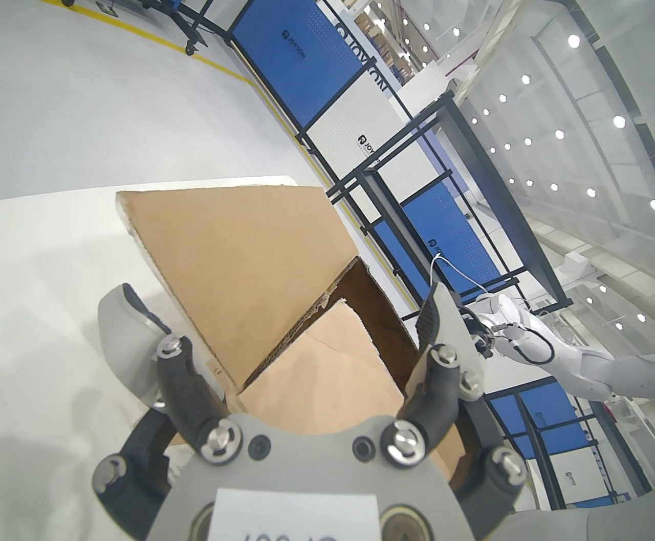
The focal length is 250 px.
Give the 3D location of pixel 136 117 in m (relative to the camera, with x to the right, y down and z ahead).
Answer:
(-0.937, -0.839, 1.235)

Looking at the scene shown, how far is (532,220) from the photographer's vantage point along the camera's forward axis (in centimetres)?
493.0

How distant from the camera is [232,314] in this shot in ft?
0.475

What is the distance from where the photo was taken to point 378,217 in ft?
10.178

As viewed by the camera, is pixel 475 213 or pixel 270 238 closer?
pixel 270 238

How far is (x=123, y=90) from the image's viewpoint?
48.87 inches

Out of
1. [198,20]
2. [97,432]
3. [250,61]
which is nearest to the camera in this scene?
[97,432]

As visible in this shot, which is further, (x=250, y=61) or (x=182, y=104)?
(x=250, y=61)

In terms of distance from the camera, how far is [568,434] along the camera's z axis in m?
2.527

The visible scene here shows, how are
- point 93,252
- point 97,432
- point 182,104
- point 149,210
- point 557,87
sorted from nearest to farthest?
point 149,210 → point 97,432 → point 93,252 → point 182,104 → point 557,87

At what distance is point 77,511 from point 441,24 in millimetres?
6308

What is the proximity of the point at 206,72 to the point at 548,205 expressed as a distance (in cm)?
631.2

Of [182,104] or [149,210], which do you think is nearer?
[149,210]

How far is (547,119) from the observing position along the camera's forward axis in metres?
3.758

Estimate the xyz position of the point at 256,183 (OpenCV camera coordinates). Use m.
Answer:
(-0.132, -0.213, 0.565)

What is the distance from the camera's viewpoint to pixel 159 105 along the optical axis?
141.6 cm

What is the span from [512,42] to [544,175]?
8.006 feet

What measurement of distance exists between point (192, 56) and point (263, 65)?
1.135m

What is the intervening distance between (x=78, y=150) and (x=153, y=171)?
30.1 cm

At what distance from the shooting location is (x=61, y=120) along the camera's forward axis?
90.7cm

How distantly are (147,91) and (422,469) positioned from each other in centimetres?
202.9

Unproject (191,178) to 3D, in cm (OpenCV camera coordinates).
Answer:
(-68.2, -54.2, 134.7)

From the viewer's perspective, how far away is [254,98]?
262.4 cm
